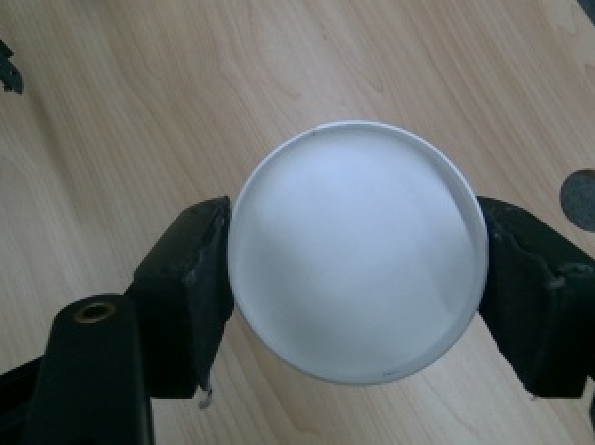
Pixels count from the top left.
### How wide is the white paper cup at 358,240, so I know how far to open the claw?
~52 mm

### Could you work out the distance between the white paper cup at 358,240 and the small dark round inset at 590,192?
~318 mm

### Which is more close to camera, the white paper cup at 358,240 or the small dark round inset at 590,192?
the white paper cup

